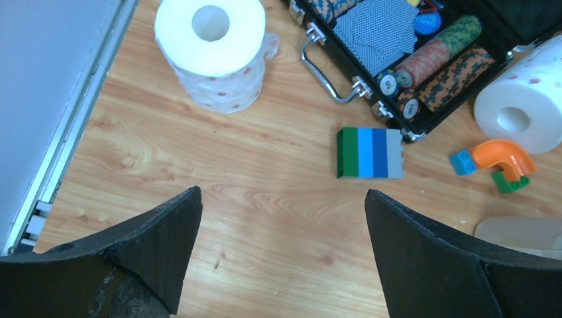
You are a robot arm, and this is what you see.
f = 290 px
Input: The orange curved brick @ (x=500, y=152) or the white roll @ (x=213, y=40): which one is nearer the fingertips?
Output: The white roll.
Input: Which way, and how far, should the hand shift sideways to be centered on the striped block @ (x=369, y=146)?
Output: Around 10.7 centimetres right.
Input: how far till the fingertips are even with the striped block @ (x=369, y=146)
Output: That'd be 16.4 centimetres.
